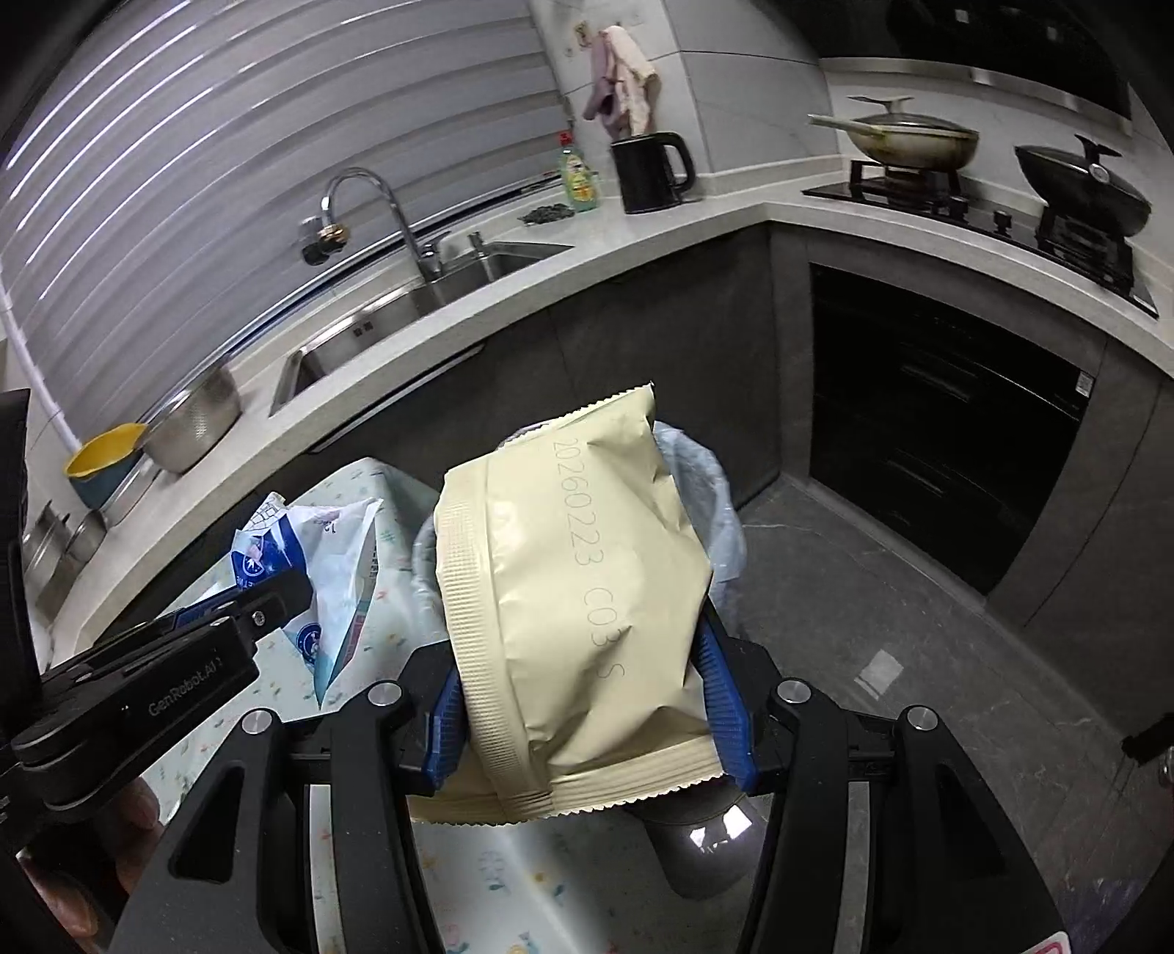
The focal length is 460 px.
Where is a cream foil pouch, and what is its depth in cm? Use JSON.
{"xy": [572, 568], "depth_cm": 9.5}
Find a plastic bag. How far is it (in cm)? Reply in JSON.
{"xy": [328, 544], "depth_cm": 16.5}
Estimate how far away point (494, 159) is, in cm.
94.1
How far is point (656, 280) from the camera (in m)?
0.694
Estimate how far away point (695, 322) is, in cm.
78.1
